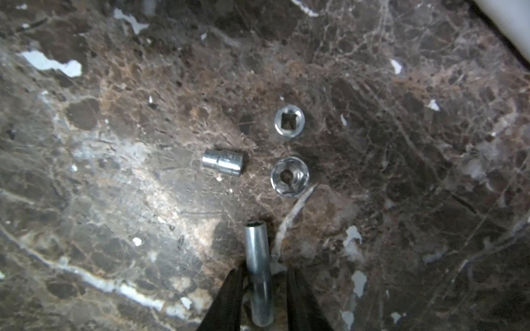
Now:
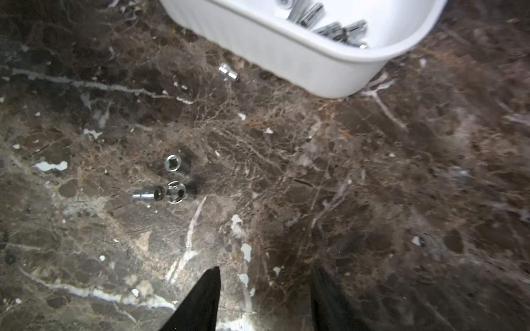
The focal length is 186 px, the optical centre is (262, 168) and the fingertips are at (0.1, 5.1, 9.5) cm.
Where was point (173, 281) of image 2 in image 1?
[245, 300]
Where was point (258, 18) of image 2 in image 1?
out of view
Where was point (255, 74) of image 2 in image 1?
out of view
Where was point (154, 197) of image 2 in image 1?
[240, 171]
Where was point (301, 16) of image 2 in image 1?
out of view
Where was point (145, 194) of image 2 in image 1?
[225, 162]
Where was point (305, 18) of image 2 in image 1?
out of view
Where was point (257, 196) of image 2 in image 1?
[392, 207]
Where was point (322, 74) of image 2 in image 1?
out of view
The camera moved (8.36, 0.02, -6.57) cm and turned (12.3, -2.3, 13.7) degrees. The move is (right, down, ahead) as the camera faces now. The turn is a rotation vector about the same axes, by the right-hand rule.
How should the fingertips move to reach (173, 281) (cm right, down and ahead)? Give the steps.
Same point in image 1: (245, 300)
Lens distortion: small
Without the rotation = (245, 300) rotated by (-12.3, 2.3, -13.7) degrees = (294, 371)
Shift in x = 294 − 173 = 121 px
Pixels from centre = 294 − 262 = 32 px
Depth = (focal length × move right − pixels from centre × move ahead) / shift = (186 × 8.36 − 32 × (-6.57)) / 121 = (1554.96 − (-210.24)) / 121 = 1765.2 / 121 = 14.6 cm
Right of the camera ≈ -7.0 cm
Down from the camera ≈ 8.3 cm
From the fingertips = (right, down, depth) − fingertips = (-7.0, 8.3, 14.6) − (0.1, 5.1, 9.5) = (-7.1, 3.2, 5.1) cm
Would the fingertips close on that exact spot? no
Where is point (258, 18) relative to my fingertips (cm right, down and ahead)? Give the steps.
Same point in image 1: out of view, so can't triangulate
Depth ≈ 11.7 cm
Right of the camera ≈ -0.2 cm
Down from the camera ≈ -8.8 cm
From the fingertips = (right, down, depth) − fingertips = (-0.2, -8.8, 11.7) − (0.1, 5.1, 9.5) = (-0.3, -13.9, 2.2) cm
Would the fingertips close on that exact spot? no
